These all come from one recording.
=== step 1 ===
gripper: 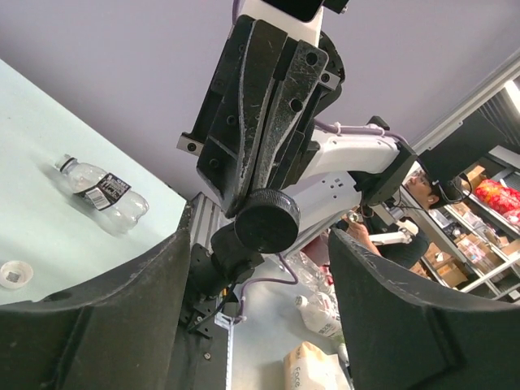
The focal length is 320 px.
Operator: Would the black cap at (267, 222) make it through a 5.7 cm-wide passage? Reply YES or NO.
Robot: YES.
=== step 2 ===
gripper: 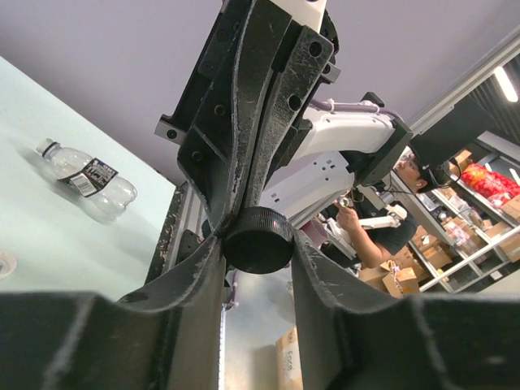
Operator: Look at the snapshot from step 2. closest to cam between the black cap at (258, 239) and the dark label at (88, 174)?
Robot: When the black cap at (258, 239) and the dark label at (88, 174) are compared by distance to the camera, the closer is the black cap.
